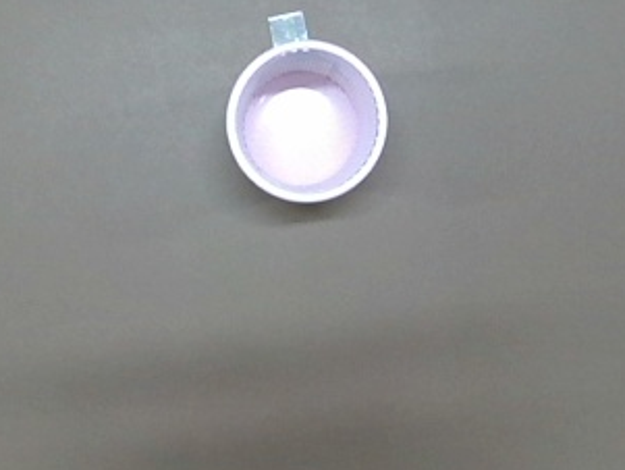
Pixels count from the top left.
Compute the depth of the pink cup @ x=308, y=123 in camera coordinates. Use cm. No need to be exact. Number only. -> 53
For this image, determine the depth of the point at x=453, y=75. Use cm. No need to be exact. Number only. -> 55
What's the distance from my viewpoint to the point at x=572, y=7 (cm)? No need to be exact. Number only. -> 55
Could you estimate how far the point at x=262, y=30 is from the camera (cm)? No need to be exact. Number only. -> 54
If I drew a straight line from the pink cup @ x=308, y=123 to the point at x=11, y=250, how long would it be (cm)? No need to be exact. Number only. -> 22
